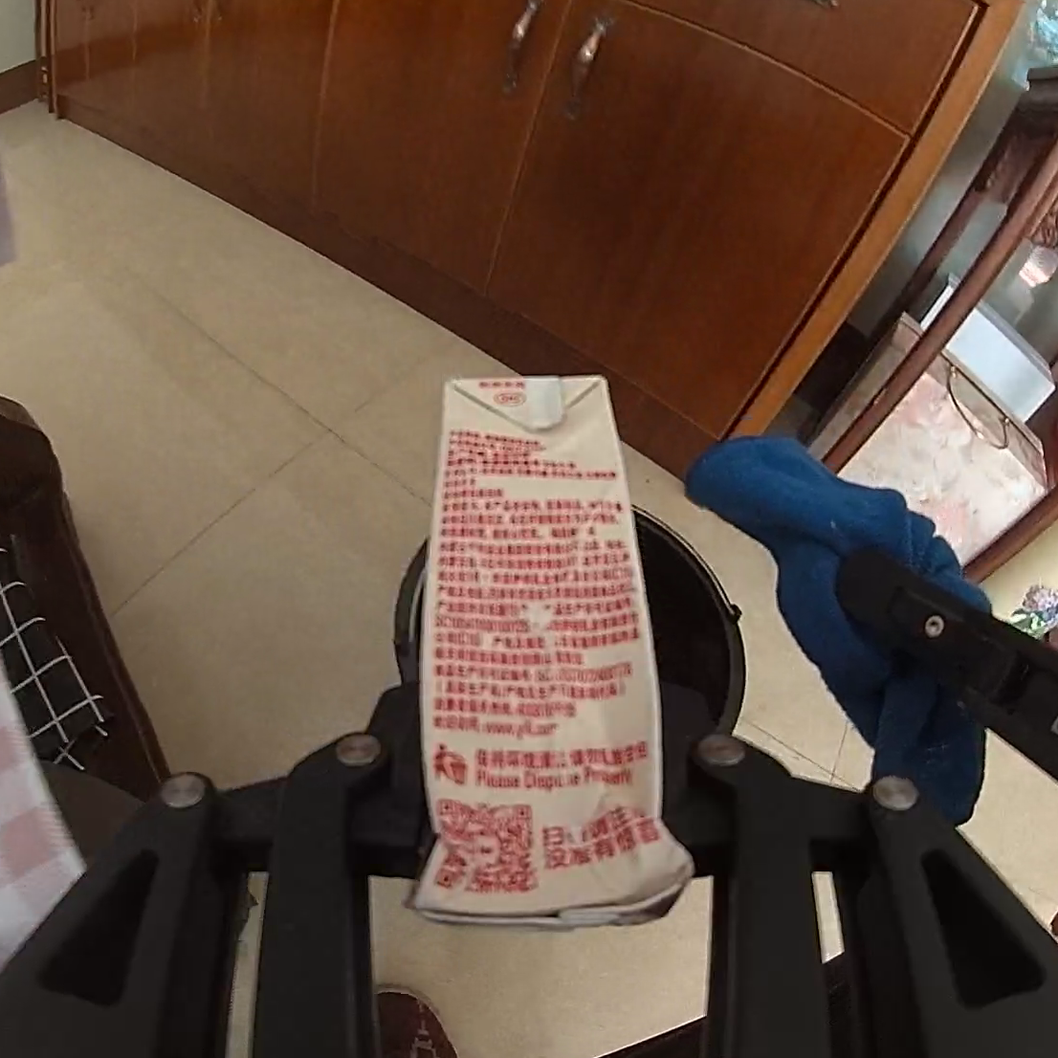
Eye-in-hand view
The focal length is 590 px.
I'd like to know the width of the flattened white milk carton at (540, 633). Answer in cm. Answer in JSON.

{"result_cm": 3.3}

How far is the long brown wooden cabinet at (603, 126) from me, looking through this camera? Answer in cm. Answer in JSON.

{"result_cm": 56.0}

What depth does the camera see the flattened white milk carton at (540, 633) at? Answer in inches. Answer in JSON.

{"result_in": 3.1}

